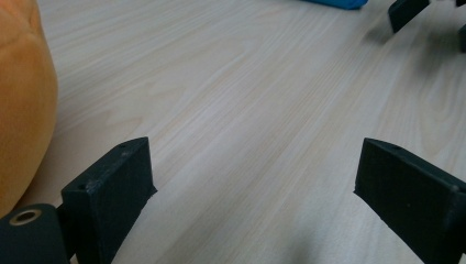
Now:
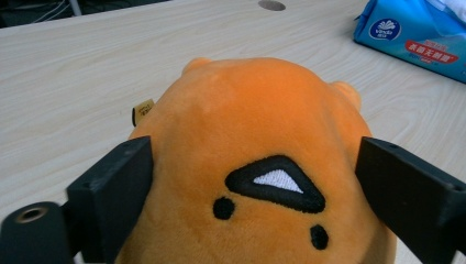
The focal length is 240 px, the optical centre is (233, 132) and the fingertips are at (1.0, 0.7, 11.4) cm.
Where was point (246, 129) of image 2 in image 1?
out of view
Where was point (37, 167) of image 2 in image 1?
out of view
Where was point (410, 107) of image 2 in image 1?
[253, 35]
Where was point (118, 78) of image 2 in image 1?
out of view
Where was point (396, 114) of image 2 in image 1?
[233, 44]
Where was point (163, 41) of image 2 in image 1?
out of view
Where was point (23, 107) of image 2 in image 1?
out of view
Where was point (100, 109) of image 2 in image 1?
out of view
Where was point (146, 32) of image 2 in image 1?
out of view
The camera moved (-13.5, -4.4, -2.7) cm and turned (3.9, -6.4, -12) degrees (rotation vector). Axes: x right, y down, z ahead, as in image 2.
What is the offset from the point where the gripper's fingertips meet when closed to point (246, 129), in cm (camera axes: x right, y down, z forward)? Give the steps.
Same point in image 1: out of view, so can't triangulate
Estimated depth: about 7.8 cm
Right of the camera = (x - centre x) * depth / focal length = (246 - 233) * 7.8 / 240 = 0.4 cm
Down from the camera = (y - centre y) * depth / focal length = (129 - 132) * 7.8 / 240 = -0.1 cm
From the fingertips = (right, down, depth) - fingertips = (0.4, -0.1, 7.8) - (1.0, 0.7, 11.4) = (-0.6, -0.8, -3.6) cm
Is that point where the fingertips would close? no
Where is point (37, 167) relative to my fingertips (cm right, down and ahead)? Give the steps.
Same point in image 1: out of view, so can't triangulate
Estimated depth: about 17.0 cm
Right of the camera = (x - centre x) * depth / focal length = (37 - 233) * 17.0 / 240 = -13.9 cm
Down from the camera = (y - centre y) * depth / focal length = (167 - 132) * 17.0 / 240 = 2.5 cm
From the fingertips = (right, down, depth) - fingertips = (-13.9, 2.5, 17.0) - (1.0, 0.7, 11.4) = (-14.9, 1.8, 5.6) cm
Is that point where the fingertips would close? no
